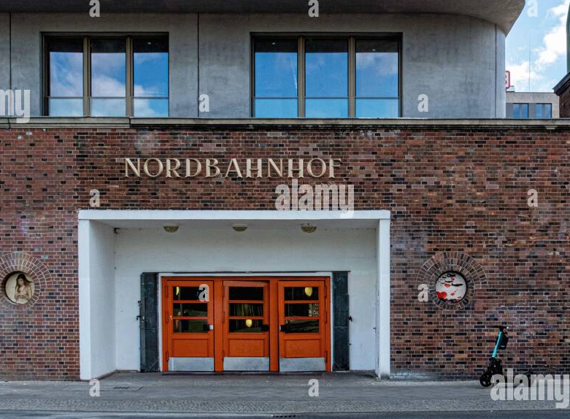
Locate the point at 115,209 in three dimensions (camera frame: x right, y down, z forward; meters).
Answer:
(-3.54, 0.00, 13.48)

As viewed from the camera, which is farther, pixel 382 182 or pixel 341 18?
pixel 341 18

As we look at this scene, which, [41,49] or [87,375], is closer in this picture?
[87,375]

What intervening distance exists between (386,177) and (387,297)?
2521 mm

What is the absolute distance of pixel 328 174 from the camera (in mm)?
13359

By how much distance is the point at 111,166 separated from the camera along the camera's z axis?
13.5m

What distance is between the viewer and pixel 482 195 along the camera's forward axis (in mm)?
13260

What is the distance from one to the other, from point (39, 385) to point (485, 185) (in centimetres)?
1009

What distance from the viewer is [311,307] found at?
48.7 feet

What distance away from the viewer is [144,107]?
632 inches

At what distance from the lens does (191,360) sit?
1490 cm

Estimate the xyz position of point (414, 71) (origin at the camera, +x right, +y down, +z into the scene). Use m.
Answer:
(3.21, -3.41, 15.74)

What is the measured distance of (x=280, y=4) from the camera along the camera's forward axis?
1547cm

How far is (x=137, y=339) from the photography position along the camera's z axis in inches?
586

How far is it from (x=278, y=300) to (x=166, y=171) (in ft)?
13.1

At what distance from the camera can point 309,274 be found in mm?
14771

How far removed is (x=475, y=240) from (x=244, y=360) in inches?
235

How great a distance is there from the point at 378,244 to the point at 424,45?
536cm

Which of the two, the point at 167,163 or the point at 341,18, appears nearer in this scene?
the point at 167,163

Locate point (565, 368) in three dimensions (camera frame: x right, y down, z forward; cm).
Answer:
(591, 335, 1295)

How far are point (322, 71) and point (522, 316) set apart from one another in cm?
760
